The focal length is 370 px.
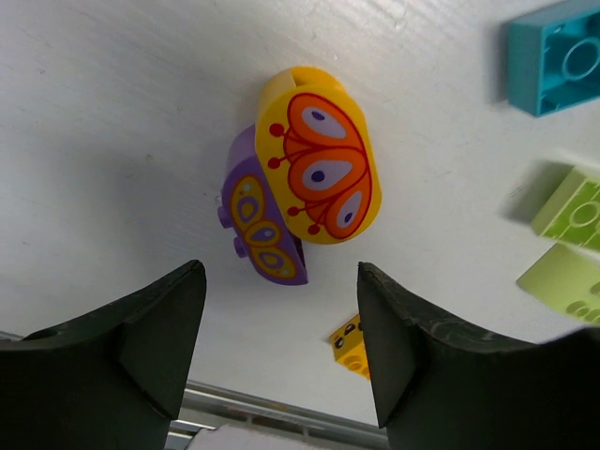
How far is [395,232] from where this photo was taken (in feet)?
0.614

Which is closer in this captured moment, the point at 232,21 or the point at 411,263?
the point at 232,21

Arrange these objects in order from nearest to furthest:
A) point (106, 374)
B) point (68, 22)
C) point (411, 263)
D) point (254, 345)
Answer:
point (106, 374) < point (68, 22) < point (411, 263) < point (254, 345)

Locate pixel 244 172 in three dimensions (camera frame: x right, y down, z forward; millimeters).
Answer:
(-17, -19, 129)

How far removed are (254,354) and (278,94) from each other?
169mm

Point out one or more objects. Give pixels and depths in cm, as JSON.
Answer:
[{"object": "orange rounded lego", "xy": [318, 155], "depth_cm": 12.7}, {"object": "purple rounded lego", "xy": [263, 226], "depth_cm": 14.2}, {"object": "yellow lego", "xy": [352, 342], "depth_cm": 21.1}]

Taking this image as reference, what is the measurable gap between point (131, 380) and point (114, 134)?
10.4 centimetres

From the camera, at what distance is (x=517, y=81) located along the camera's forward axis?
139 mm

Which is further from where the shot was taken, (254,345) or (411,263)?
(254,345)

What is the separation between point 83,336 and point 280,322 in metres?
0.153

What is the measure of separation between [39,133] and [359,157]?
127 millimetres

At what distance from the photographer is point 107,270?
0.187 meters

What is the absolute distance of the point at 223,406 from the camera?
267 mm

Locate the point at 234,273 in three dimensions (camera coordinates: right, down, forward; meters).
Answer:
(-0.031, 0.024, 0.194)

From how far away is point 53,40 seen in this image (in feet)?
0.424

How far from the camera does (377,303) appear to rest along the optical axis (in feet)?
0.361

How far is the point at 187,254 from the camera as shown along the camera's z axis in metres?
0.185

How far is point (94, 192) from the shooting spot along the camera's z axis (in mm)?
163
